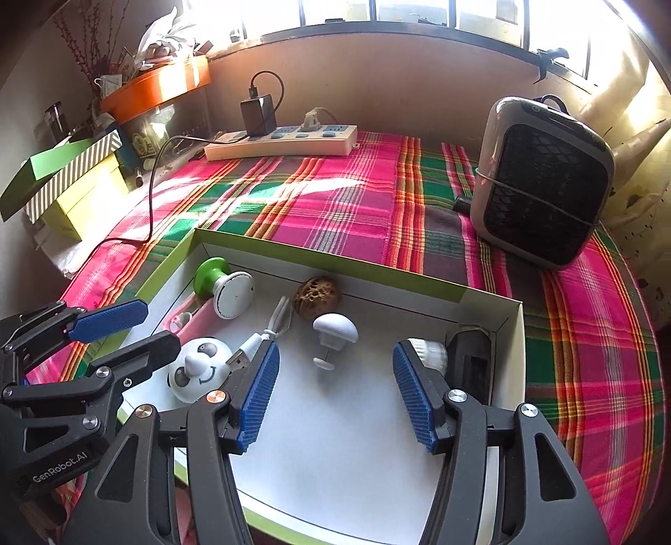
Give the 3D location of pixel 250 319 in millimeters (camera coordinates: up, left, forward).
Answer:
(-26, 56, 167)

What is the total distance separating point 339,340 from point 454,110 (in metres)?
0.446

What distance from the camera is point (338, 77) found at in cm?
37.3

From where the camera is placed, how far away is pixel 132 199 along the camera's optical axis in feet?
1.124

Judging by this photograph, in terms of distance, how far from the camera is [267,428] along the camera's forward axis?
12.3 cm

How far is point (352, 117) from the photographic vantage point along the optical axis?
0.424 metres

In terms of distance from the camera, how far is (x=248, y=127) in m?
0.343

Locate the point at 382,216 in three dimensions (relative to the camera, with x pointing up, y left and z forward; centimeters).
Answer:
(6.1, -4.6, 23.3)

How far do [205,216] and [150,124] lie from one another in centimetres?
35.1

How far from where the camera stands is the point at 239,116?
476mm

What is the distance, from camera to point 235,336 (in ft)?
0.524

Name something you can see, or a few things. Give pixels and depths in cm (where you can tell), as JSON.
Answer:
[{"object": "white disc", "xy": [430, 352], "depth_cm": 12.2}, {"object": "green-and-white spool", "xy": [227, 285], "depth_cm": 14.9}, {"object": "walnut", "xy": [317, 296], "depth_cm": 14.8}, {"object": "orange tray", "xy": [159, 84]}, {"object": "panda ball", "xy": [197, 371], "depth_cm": 12.1}, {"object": "grey heater", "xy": [541, 180], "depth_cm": 13.1}]

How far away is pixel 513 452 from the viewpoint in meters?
0.052

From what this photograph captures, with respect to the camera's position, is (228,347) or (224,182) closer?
(228,347)

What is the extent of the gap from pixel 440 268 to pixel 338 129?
0.275 metres

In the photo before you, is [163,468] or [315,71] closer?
[163,468]

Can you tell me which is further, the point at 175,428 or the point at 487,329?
the point at 487,329

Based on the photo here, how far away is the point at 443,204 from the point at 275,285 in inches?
7.35
